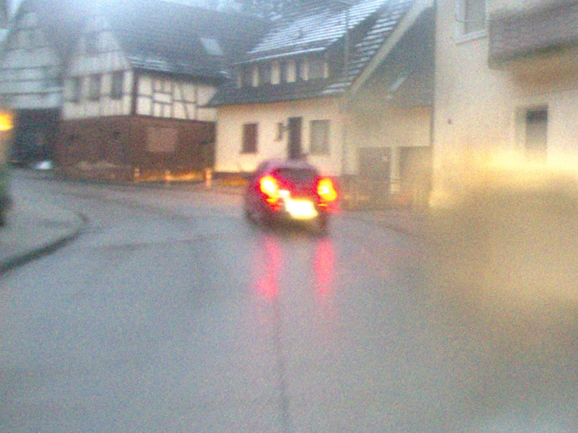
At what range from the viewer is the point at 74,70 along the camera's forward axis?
155 ft

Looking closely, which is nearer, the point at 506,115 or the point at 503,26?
the point at 503,26

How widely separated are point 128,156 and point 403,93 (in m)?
16.2

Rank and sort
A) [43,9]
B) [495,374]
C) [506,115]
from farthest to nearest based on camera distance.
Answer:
1. [43,9]
2. [506,115]
3. [495,374]

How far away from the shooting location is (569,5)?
16002 mm

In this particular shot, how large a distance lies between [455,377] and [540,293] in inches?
180

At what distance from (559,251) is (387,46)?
21.6 m

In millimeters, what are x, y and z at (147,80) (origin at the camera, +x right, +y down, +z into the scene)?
(-6744, -6230, 43630)

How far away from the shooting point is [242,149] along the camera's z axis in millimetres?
42032

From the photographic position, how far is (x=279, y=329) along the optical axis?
8.36 metres

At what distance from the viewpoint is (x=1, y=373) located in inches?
263

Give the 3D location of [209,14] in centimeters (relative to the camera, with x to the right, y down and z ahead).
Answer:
(-434, -1059, 4959)

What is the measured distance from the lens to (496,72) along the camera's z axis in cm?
1983

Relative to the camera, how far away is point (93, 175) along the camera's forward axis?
149 feet

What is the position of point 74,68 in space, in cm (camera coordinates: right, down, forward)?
(-1093, -727, 4707)

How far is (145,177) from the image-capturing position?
43693mm

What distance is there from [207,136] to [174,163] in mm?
2263

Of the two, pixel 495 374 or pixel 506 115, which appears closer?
pixel 495 374

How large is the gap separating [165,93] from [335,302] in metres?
35.3

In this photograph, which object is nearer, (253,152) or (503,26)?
(503,26)

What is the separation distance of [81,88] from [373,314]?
3965 cm

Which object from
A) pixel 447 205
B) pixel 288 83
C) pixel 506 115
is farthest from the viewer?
pixel 288 83

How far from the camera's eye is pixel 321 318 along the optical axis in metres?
9.05
